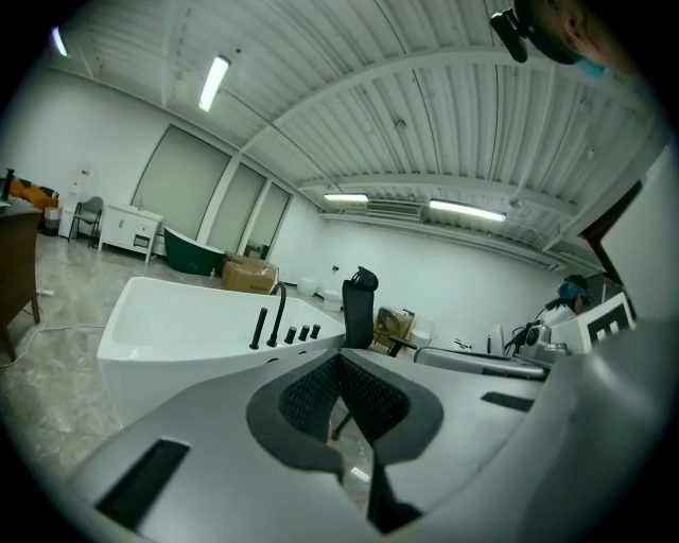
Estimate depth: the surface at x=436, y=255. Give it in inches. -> Approximately 131.6 inches.
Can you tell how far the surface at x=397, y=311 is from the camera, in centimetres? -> It's 316.4 centimetres away.
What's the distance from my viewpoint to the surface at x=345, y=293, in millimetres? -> Close to 1074 millimetres.
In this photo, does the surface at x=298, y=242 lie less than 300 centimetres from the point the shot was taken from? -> no
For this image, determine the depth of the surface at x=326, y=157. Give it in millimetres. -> Estimated at 2715 millimetres.
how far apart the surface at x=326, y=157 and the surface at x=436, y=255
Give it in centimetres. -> Just about 315.3 centimetres.
